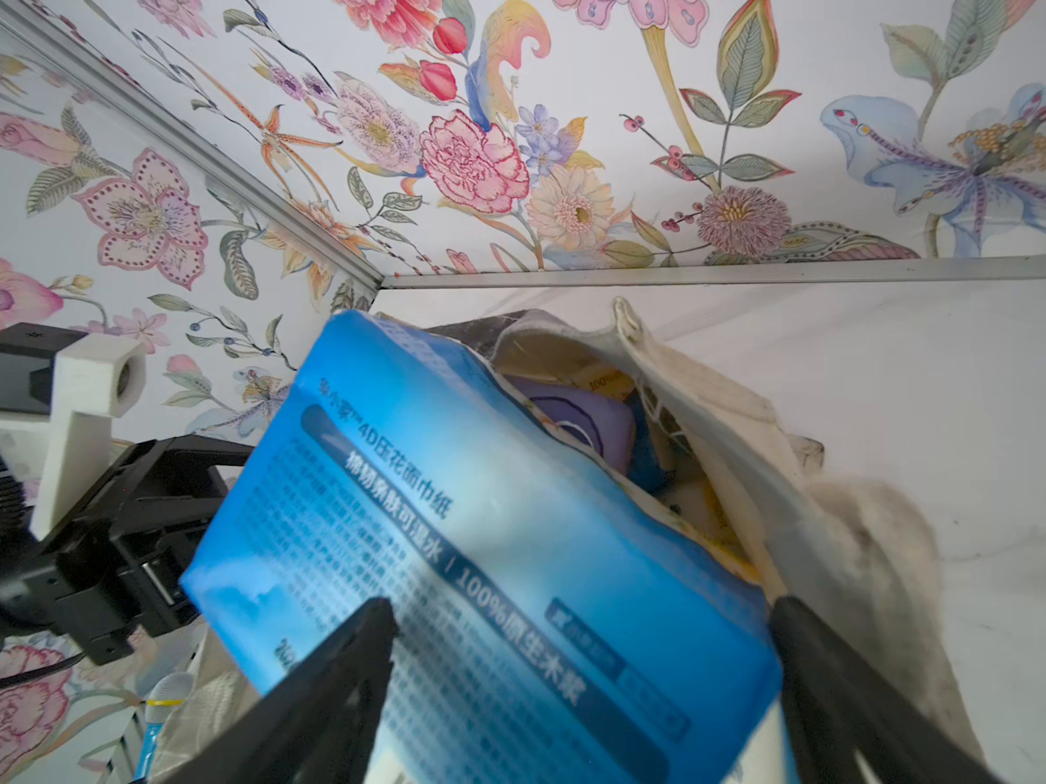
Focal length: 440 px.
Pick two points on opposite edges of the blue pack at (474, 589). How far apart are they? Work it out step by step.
Physical size ≈ 12.6 cm
Edges: (254, 451), (736, 754)
Apparent size = sqrt((736 - 254)^2 + (754 - 451)^2) = 569 px
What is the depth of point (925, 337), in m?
0.346
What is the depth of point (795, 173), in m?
0.377
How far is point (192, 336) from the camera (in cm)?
67.5
